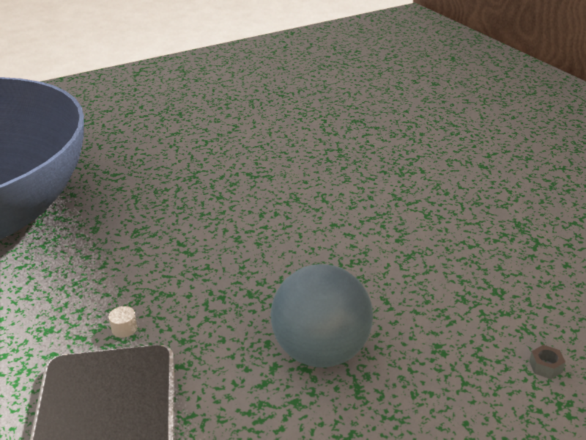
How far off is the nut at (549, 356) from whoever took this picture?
Approximately 40.8 centimetres.
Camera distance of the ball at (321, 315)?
Roughly 37.4 centimetres.
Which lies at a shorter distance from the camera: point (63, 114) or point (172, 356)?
Point (172, 356) is the nearer one.
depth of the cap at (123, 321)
It's roughly 42.6 centimetres from the lens.
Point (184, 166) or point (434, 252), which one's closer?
Point (434, 252), I think.
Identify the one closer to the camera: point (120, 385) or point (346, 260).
Point (120, 385) is nearer the lens.
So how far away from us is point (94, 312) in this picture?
Around 45.1 centimetres.
